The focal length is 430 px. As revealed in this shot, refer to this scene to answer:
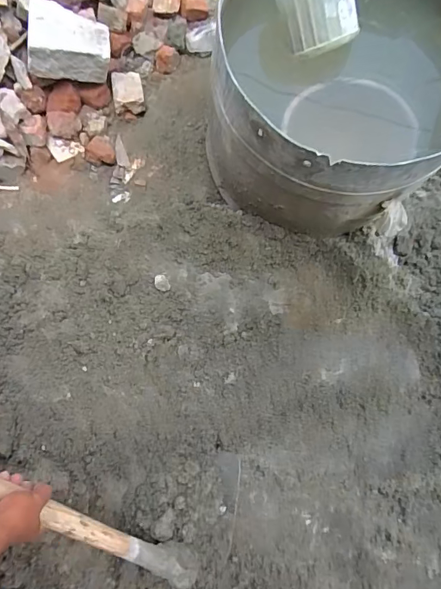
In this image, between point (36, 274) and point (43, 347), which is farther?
point (36, 274)

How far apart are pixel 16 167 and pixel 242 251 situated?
25.35 inches

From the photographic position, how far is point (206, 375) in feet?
3.36

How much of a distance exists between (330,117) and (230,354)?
591 millimetres

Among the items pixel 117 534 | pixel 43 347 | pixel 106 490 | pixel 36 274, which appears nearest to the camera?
pixel 117 534

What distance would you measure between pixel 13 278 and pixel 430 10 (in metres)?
1.15

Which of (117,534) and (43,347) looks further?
(43,347)

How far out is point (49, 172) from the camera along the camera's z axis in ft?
3.81

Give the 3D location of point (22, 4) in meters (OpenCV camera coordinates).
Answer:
(-0.504, -0.730, 1.079)

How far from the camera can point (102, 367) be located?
34.86 inches

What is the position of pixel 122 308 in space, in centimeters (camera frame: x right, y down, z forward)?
(-24.5, 3.7, 104.1)

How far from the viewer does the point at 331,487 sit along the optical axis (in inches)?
37.54

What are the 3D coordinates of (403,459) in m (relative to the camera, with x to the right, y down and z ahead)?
(0.414, 0.377, 0.979)

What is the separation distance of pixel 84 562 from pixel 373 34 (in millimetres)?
1318

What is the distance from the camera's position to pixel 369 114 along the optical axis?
964 millimetres

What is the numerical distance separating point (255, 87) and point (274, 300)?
0.51m

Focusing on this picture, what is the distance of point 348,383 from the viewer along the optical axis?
39.90 inches

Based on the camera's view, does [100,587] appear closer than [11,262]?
Yes

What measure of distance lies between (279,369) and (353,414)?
196 millimetres

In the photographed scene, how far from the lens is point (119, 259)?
1113 millimetres

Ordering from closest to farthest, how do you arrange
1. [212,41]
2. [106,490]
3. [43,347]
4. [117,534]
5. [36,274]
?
[117,534]
[106,490]
[43,347]
[36,274]
[212,41]

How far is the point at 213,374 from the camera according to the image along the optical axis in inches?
40.42

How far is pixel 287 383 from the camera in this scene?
3.321ft
